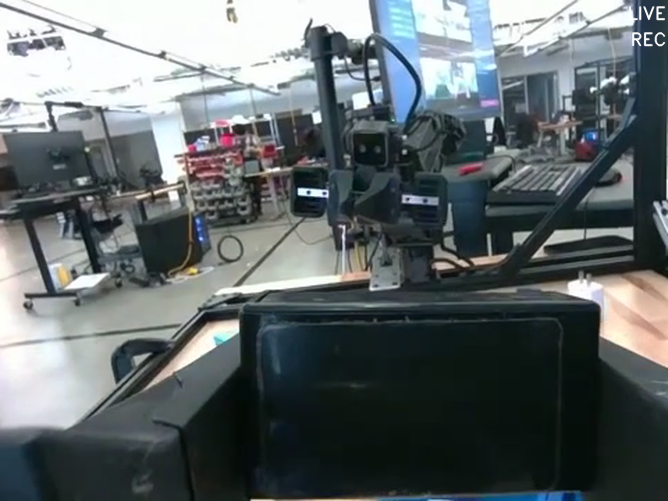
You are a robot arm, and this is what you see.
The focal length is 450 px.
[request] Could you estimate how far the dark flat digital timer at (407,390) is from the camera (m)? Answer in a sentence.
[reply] Relative to the camera, the dark flat digital timer at (407,390) sits at a depth of 0.075 m.
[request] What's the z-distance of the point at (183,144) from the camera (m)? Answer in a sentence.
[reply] The z-distance from the camera to the point at (183,144) is 4.910 m.
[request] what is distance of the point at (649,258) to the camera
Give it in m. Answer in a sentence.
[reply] The point at (649,258) has a depth from the camera of 0.654 m.
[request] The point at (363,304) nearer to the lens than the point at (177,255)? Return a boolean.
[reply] True
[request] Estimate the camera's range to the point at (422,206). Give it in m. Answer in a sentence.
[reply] The z-distance from the camera to the point at (422,206) is 0.525 m.
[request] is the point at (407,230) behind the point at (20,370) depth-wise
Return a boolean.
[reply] False
